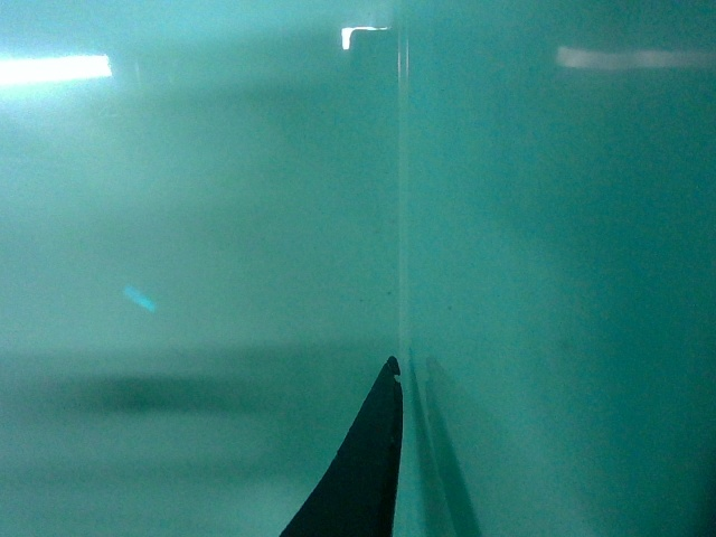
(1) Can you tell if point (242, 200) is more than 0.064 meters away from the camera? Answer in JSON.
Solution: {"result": true}
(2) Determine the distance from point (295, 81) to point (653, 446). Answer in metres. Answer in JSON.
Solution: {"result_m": 0.101}
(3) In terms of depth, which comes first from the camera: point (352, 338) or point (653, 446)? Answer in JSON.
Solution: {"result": "point (653, 446)"}
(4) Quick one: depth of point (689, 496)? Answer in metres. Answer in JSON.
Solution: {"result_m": 0.074}
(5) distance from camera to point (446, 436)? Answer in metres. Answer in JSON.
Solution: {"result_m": 0.093}
